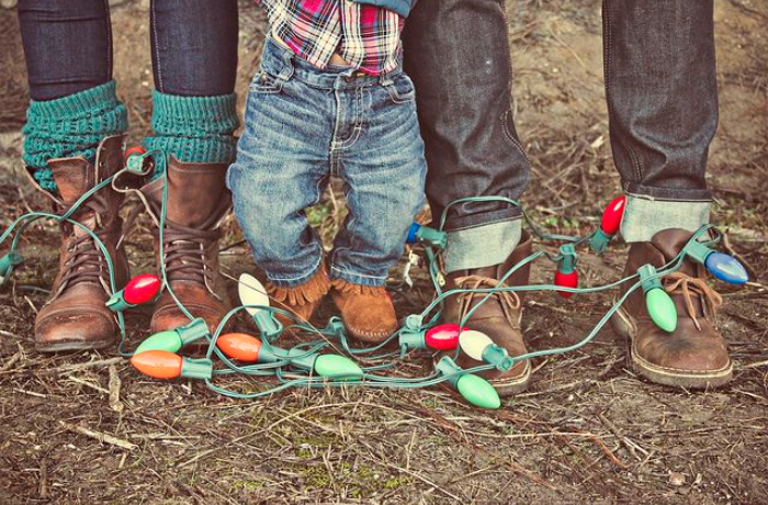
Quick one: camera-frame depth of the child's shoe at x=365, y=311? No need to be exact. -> About 137 cm.
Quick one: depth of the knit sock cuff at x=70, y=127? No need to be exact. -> About 136 cm.
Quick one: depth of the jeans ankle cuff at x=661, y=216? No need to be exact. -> About 132 cm.
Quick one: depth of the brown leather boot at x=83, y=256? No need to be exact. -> About 138 cm.
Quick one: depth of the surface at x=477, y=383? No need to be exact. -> About 122 cm.
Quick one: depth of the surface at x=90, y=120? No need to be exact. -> About 137 cm.
